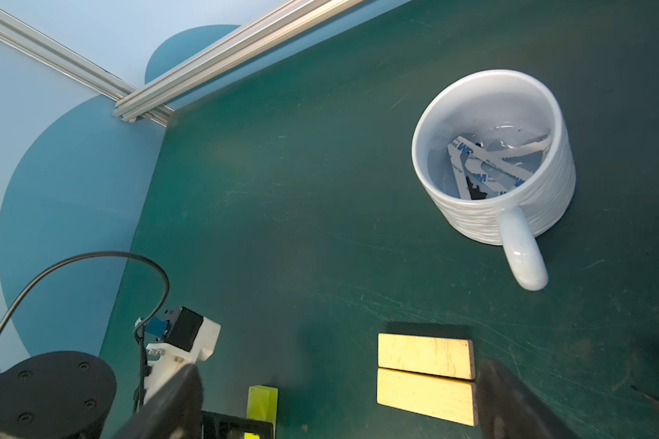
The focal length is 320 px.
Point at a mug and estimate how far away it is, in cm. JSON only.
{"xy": [512, 211], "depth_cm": 19.1}
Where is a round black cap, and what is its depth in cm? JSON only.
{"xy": [36, 393], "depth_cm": 16.9}
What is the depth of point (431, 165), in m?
0.25
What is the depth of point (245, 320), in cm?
39.6
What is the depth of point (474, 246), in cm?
26.8
